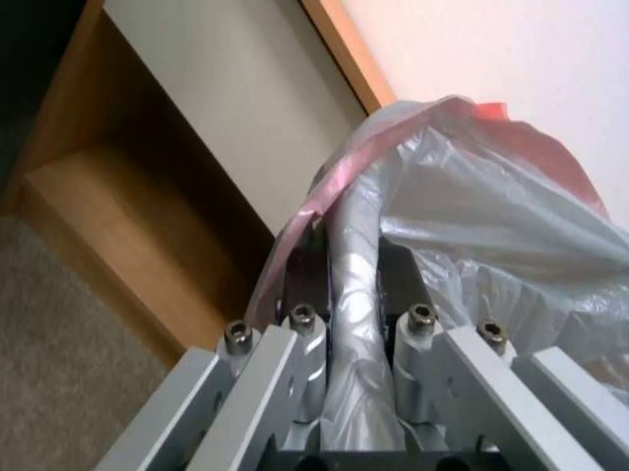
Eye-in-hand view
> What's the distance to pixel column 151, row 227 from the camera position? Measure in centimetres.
That's 49.7 centimetres.
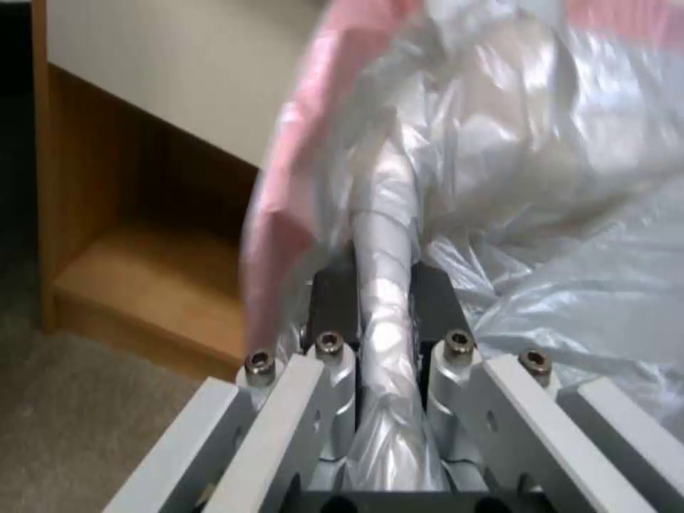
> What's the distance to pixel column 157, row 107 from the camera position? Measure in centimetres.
That's 33.5 centimetres.
